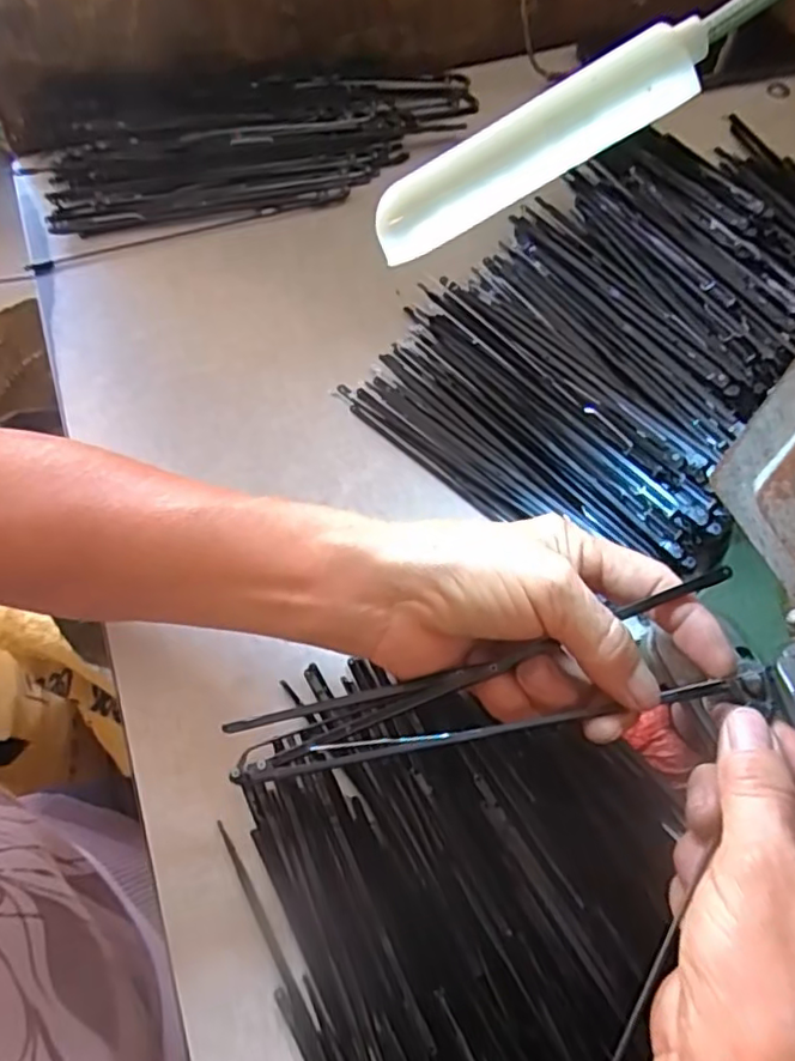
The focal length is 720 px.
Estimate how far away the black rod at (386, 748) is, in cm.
24.8
